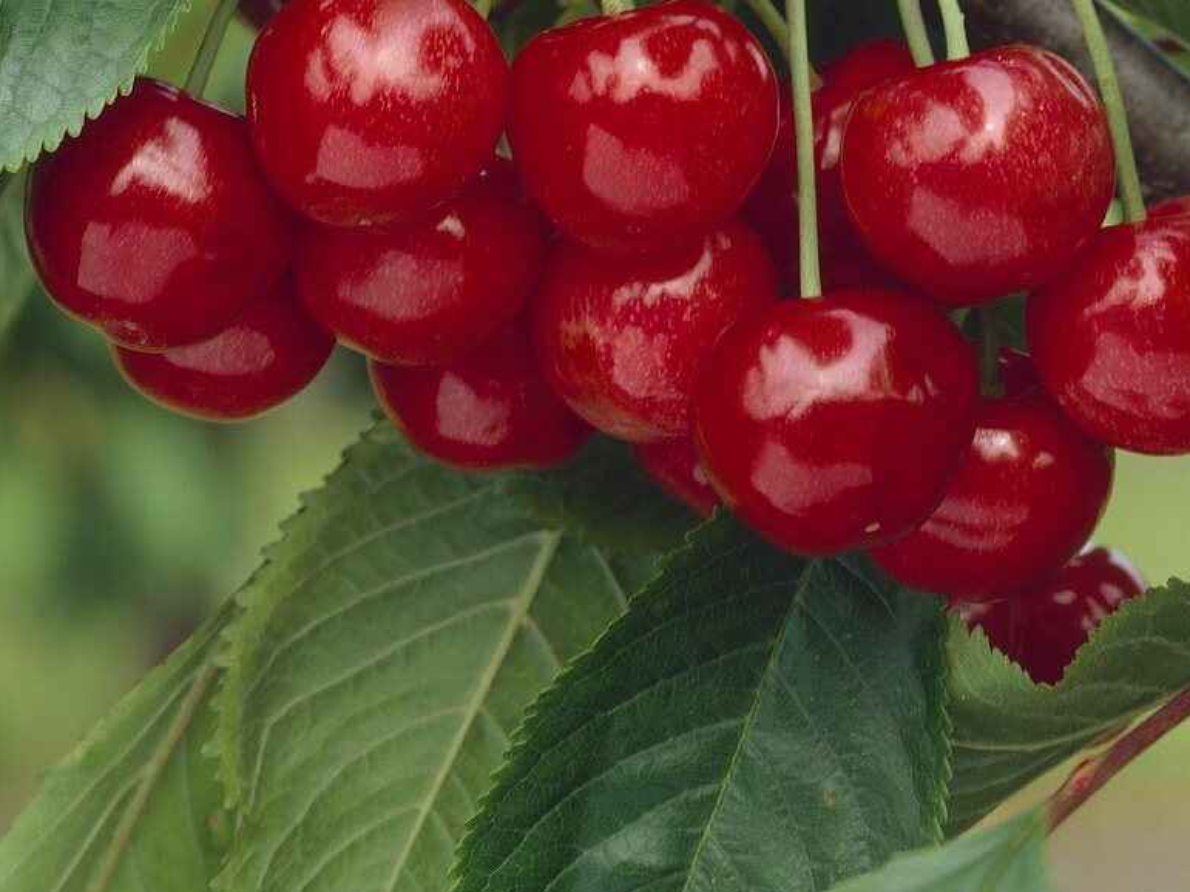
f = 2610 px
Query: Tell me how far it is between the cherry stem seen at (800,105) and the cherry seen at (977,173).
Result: Going straight from the cherry stem seen at (800,105) to the cherry seen at (977,173) covers 19 mm.
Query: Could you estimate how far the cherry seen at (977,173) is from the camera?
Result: The distance from the camera to the cherry seen at (977,173) is 226 mm.
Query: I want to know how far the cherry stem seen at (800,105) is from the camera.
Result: As far as I can tell, the cherry stem seen at (800,105) is 237 mm from the camera.
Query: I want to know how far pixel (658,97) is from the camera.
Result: Pixel (658,97) is at a depth of 228 mm.
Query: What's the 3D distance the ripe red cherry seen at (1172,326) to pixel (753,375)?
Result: A straight line from the ripe red cherry seen at (1172,326) to pixel (753,375) would be 38 mm long.
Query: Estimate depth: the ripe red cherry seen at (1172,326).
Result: Along the camera's viewing axis, the ripe red cherry seen at (1172,326) is 231 mm out.
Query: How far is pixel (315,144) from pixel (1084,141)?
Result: As the crow flies, pixel (315,144) to pixel (1084,141) is 68 mm.
